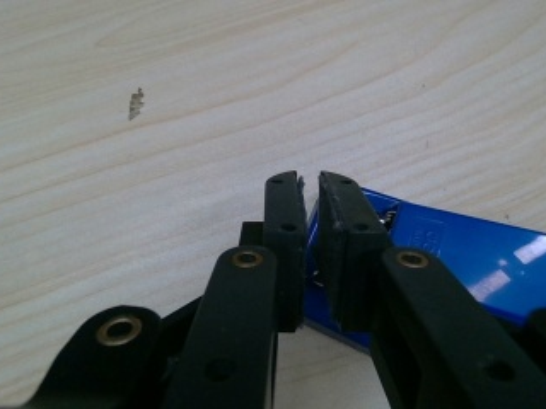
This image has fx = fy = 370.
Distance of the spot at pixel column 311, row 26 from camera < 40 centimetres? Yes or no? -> Yes.
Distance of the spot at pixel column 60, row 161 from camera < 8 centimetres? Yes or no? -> No.
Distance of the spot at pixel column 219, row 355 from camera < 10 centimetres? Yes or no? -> Yes.
